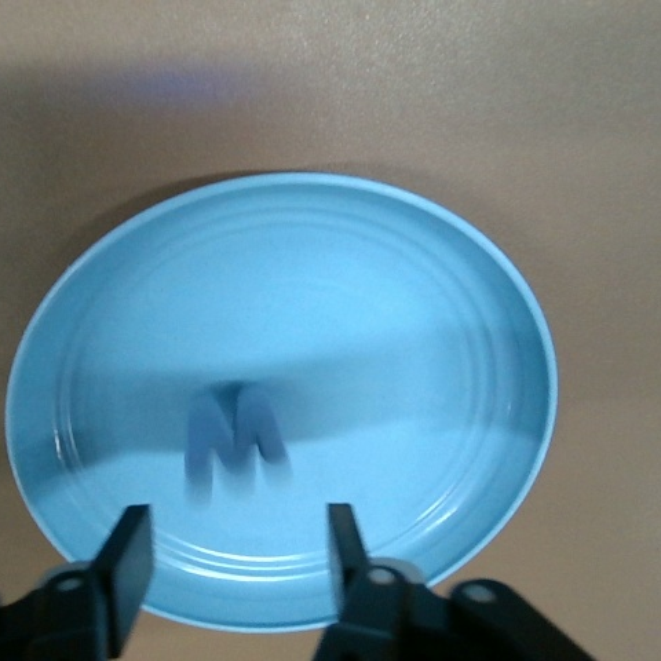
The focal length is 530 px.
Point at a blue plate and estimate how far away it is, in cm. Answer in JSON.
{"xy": [423, 346], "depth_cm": 20.1}
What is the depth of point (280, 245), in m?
0.177
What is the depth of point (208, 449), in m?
0.209
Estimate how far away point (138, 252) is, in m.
0.166
